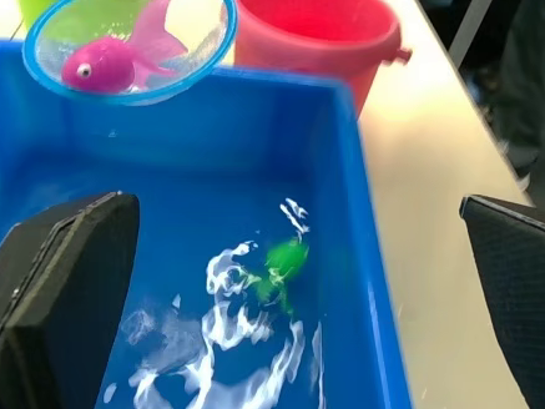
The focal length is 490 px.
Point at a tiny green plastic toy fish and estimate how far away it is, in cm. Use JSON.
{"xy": [286, 257], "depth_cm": 22.9}
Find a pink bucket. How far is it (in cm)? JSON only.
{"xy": [308, 23], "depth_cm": 34.8}
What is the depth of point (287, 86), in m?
0.25
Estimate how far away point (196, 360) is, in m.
0.19
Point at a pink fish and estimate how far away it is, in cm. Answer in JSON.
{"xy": [109, 64], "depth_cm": 18.4}
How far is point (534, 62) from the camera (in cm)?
114.3
